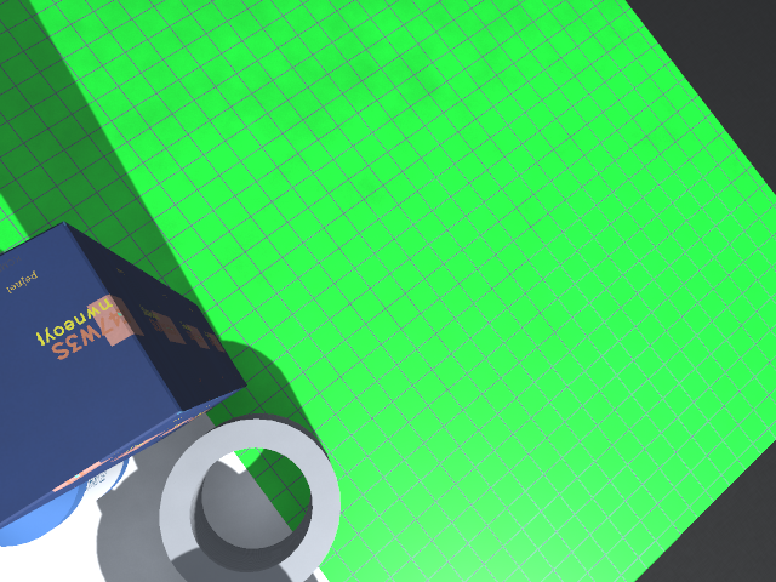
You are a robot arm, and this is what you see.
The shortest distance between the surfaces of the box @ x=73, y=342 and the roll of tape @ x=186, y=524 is 0.013 m.
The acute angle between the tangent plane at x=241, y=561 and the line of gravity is 0 degrees.
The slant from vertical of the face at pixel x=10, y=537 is 36 degrees.
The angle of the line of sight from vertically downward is 12 degrees.
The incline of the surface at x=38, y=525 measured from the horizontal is 54 degrees.
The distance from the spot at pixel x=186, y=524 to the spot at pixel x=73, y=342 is 0.229 m.
